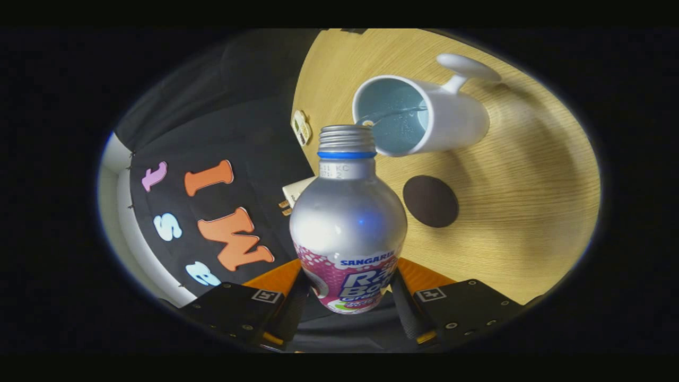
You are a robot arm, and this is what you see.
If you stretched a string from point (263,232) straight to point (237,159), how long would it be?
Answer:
~33.0 centimeters
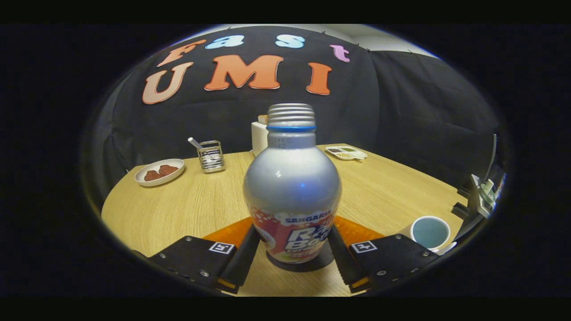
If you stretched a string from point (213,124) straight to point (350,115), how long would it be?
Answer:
~63.7 centimeters
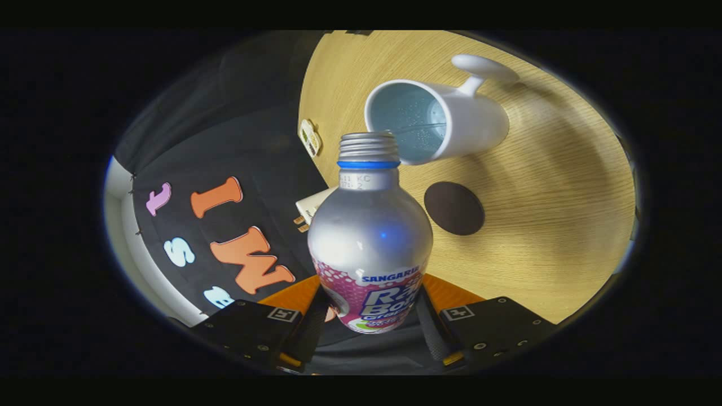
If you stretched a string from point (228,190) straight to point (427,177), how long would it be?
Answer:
~63.6 centimeters
